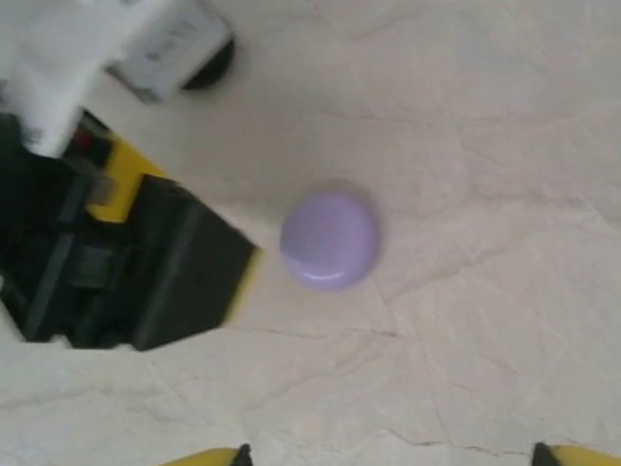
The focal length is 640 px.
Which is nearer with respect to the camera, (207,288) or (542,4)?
(207,288)

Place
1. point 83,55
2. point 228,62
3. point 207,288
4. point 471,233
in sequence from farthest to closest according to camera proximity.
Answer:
1. point 228,62
2. point 471,233
3. point 207,288
4. point 83,55

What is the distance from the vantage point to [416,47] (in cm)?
34.2

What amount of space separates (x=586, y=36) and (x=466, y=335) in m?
0.165

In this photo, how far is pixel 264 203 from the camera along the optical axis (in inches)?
13.81

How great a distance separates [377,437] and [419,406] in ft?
0.083

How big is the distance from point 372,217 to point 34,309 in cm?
17.1

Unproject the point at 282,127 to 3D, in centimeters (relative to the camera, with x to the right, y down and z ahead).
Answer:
(-1.5, -5.9, 35.7)

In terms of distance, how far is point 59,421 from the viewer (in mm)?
362

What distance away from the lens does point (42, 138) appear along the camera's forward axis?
219mm

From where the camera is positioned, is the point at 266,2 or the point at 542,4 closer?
the point at 542,4

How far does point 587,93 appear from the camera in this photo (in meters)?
0.306

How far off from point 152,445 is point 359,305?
0.132 m

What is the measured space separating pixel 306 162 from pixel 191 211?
13.1 centimetres

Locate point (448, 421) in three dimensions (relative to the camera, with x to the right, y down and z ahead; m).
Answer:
(0.066, 0.089, 0.295)

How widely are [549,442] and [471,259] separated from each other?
92 millimetres

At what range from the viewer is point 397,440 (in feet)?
0.986

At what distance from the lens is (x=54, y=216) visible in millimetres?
214

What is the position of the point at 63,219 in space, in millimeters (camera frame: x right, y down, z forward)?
(-78, -4, 211)

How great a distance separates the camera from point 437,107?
330mm

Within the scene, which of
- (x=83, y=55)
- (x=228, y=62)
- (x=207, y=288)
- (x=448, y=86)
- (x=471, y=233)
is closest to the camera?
(x=83, y=55)

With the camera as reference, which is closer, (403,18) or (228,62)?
(403,18)

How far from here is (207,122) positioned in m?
0.374
